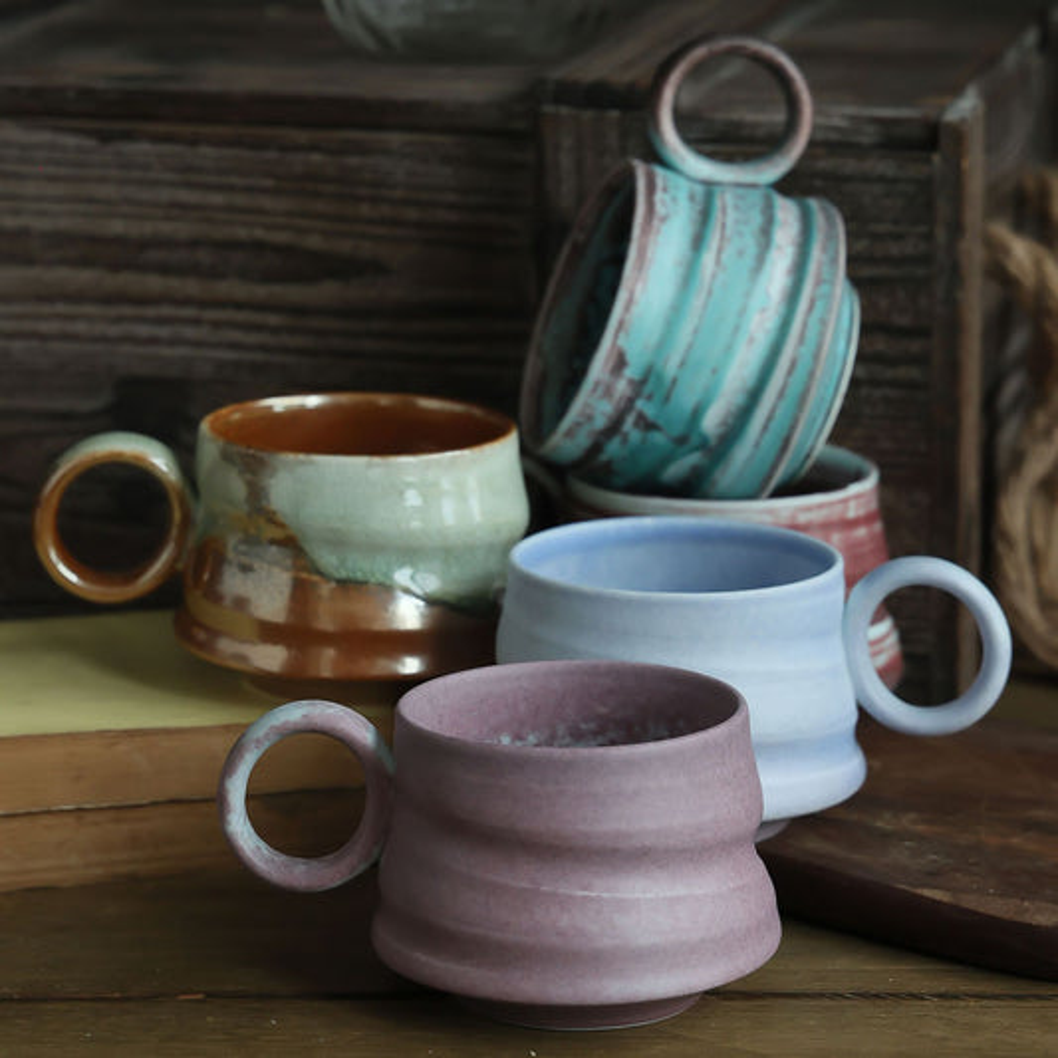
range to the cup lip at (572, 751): 65.4 cm
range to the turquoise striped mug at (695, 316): 78.9 cm
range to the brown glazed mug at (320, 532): 77.1 cm
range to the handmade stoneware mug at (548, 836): 65.6 cm
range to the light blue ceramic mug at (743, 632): 71.8 cm
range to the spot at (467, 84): 88.8 cm
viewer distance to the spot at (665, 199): 79.6 cm
